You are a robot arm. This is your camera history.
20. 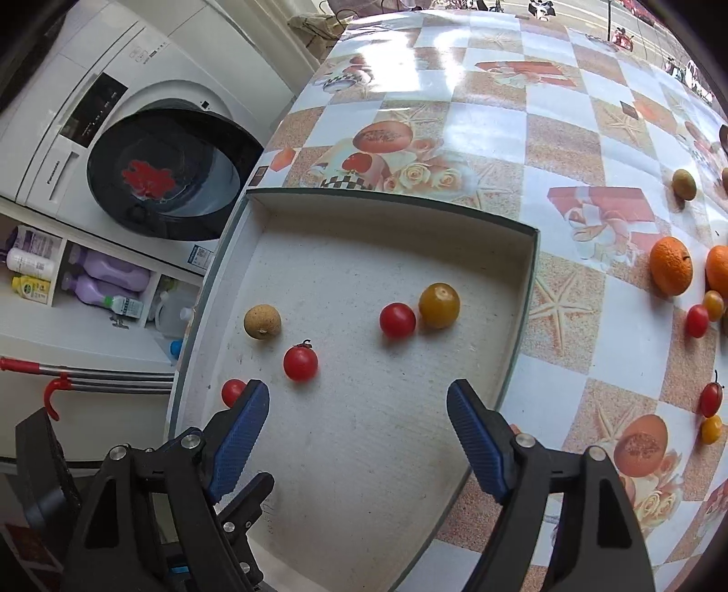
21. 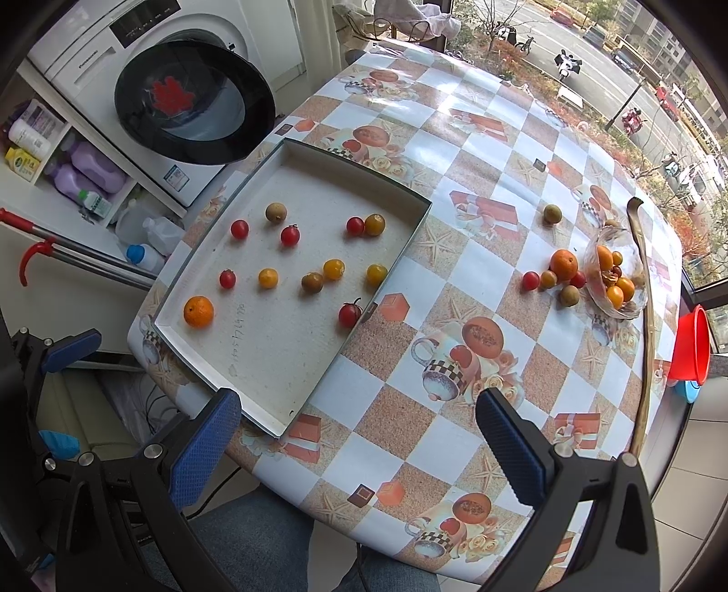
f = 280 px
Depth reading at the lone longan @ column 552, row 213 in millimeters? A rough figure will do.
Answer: Roughly 284 mm.
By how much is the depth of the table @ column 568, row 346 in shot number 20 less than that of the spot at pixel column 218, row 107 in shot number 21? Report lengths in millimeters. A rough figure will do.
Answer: 505 mm.
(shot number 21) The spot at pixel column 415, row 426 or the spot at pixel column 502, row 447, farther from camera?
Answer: The spot at pixel column 415, row 426.
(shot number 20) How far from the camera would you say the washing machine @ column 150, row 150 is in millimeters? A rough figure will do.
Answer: Roughly 361 mm.
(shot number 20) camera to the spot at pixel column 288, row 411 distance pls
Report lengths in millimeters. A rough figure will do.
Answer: Roughly 179 mm.
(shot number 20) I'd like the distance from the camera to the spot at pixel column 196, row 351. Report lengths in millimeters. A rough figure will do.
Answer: Roughly 199 mm.
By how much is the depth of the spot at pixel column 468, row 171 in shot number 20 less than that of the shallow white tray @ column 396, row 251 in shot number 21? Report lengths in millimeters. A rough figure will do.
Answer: 136 mm.
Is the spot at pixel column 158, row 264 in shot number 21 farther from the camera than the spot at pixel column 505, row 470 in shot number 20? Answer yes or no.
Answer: Yes.
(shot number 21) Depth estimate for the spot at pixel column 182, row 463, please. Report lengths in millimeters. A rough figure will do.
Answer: Roughly 63 mm.
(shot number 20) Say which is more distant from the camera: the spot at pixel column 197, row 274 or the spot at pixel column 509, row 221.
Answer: The spot at pixel column 197, row 274.
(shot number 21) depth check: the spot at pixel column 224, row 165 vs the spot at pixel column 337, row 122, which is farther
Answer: The spot at pixel column 224, row 165.
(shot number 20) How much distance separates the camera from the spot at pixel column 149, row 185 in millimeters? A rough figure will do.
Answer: Roughly 438 mm.
